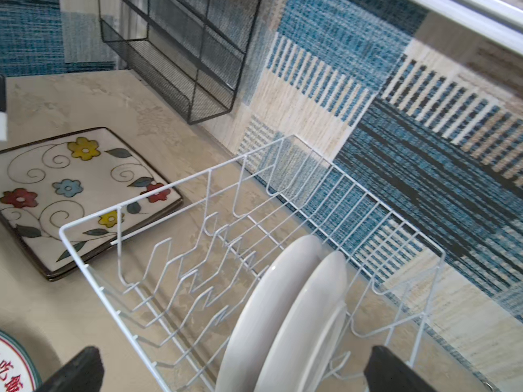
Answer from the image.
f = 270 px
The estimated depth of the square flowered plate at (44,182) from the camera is 15.5 inches.
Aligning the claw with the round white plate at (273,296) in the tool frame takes 1.2 inches to the right and 2.7 inches down.
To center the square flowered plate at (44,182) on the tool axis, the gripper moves 11.0 inches to the left and 2.1 inches down.
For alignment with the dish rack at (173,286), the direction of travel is left.
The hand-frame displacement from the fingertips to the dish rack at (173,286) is 3.6 inches to the left, 7.0 inches down and 9.6 inches forward.
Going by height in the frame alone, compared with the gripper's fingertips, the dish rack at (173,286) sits higher.
